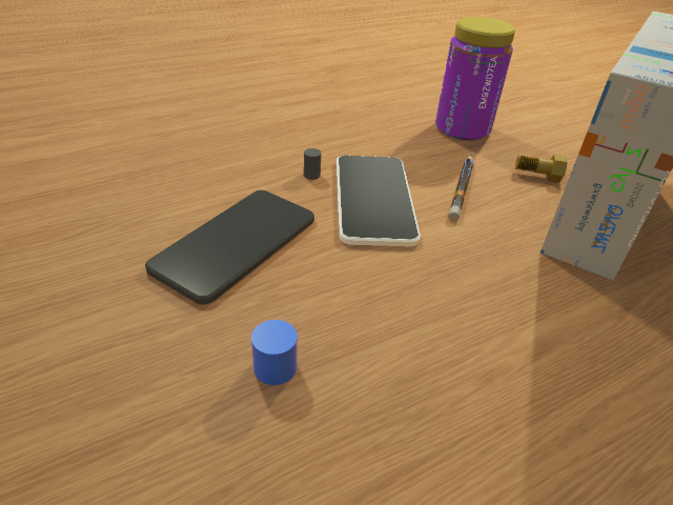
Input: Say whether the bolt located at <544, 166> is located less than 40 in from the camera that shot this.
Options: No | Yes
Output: Yes
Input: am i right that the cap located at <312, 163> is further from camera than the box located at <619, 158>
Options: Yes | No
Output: Yes
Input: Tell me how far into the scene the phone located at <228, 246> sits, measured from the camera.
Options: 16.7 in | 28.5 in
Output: 16.7 in
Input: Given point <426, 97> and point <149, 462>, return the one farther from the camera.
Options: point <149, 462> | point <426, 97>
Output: point <426, 97>
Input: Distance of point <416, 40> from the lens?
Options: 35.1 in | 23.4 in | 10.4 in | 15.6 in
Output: 35.1 in
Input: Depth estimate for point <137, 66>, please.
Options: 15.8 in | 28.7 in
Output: 28.7 in
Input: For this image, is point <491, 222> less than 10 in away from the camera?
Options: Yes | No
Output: No
